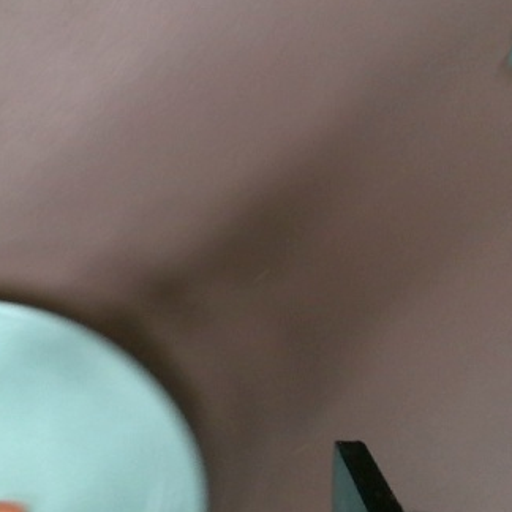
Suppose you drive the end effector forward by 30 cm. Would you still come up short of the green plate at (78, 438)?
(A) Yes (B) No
B
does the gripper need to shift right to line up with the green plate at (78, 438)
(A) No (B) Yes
A
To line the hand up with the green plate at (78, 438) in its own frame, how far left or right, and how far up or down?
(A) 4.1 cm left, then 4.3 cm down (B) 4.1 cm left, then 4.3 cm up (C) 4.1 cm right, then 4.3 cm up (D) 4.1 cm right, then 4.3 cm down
A
